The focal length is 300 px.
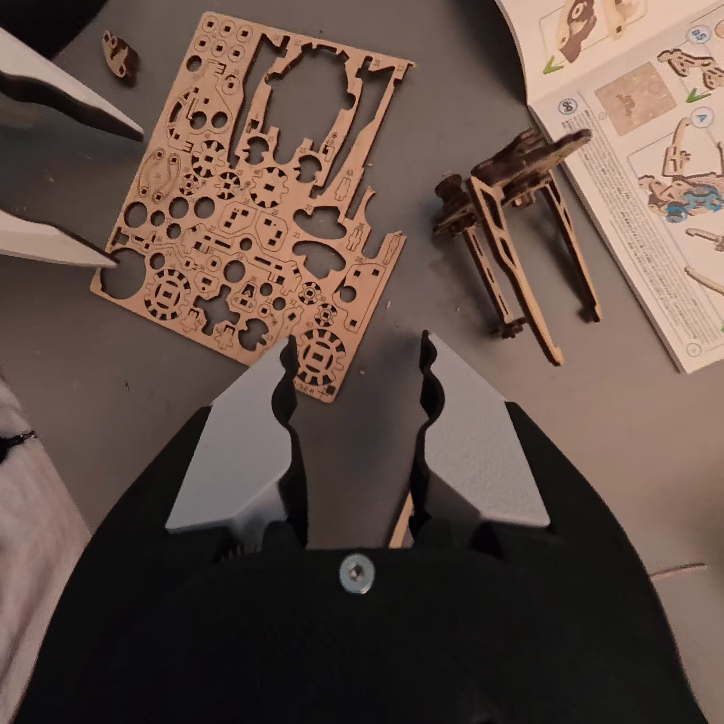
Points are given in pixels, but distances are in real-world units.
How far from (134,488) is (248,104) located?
21.2cm

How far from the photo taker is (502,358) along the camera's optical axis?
6.09 inches

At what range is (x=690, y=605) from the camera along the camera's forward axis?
5.48 inches

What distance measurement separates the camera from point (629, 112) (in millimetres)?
148

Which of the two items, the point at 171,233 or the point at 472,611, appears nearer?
the point at 472,611

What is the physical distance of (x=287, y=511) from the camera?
75mm

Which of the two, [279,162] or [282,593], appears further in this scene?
[279,162]

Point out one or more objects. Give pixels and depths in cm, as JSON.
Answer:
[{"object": "open instruction booklet", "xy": [646, 157], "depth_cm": 14.7}, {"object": "gear", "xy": [319, 358], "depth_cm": 16.7}]

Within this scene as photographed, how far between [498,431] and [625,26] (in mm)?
209

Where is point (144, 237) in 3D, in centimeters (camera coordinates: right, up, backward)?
(-13.0, 7.4, -18.1)

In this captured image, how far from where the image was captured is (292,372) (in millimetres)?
124

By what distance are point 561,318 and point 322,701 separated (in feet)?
0.548

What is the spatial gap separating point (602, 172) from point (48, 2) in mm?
330

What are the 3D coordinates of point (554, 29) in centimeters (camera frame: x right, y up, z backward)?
(9.1, 15.7, -14.3)

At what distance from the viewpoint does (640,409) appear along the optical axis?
0.145 meters

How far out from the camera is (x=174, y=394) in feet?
0.581

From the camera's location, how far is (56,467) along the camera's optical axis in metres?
0.186

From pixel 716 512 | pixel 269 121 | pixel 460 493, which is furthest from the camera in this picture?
pixel 269 121
